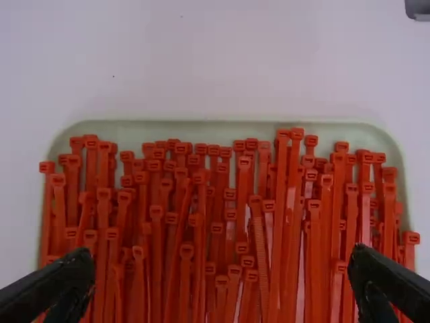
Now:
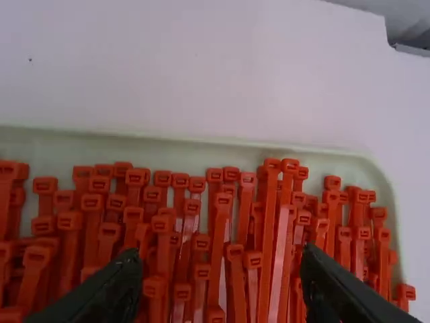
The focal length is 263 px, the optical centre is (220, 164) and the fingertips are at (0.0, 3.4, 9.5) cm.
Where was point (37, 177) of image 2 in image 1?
[122, 151]
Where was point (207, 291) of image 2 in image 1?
[235, 228]
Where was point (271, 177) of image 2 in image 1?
[281, 143]
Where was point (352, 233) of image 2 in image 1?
[359, 188]
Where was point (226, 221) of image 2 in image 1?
[247, 178]
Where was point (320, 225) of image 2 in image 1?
[324, 179]
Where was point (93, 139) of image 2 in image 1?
[153, 125]
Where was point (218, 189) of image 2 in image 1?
[241, 155]
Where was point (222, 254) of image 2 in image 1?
[245, 202]
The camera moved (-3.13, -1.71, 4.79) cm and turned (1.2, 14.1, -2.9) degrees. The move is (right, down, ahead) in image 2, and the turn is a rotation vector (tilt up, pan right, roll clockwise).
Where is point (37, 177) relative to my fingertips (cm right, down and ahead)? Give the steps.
Same point in image 1: (122, 151)
Lens distortion: small
Corrected for the turn = (122, 151) rotated by (-1.2, -14.1, 2.9) degrees = (40, 148)
Disparity in y = 148 - 177 = -29 px
Pixels from centre = 148 - 164 = -16 px
Depth = (focal length * move down - pixels from centre * move ahead) / disparity = (263 * (-1.71) - (-16) * 4.79) / (-29) = (-449.73 - (-76.64)) / (-29) = -373.09 / (-29) = 12.9 cm
Right of the camera = (x - centre x) * depth / focal length = (37 - 220) * 12.9 / 263 = -9.0 cm
Down from the camera = (y - centre y) * depth / focal length = (177 - 164) * 12.9 / 263 = 0.6 cm
From the fingertips = (right, down, depth) - fingertips = (-9.0, 0.6, 12.9) - (0.0, 3.4, 9.5) = (-9.0, -2.8, 3.4) cm
Between the fingers? no
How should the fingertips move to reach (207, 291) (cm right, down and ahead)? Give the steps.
Same point in image 1: (235, 228)
Lens distortion: small
Corrected for the turn = (235, 228) rotated by (-1.2, -14.1, 2.9) degrees = (166, 234)
Disparity in y = 234 - 291 = -57 px
Pixels from centre = 234 - 164 = 70 px
Depth = (focal length * move down - pixels from centre * move ahead) / disparity = (263 * (-1.71) - 70 * 4.79) / (-57) = (-449.73 - 335.3) / (-57) = -785.03 / (-57) = 13.8 cm
Right of the camera = (x - centre x) * depth / focal length = (207 - 220) * 13.8 / 263 = -0.7 cm
Down from the camera = (y - centre y) * depth / focal length = (291 - 164) * 13.8 / 263 = 6.7 cm
From the fingertips = (right, down, depth) - fingertips = (-0.7, 6.7, 13.8) - (0.0, 3.4, 9.5) = (-0.7, 3.3, 4.3) cm
Between the fingers? no
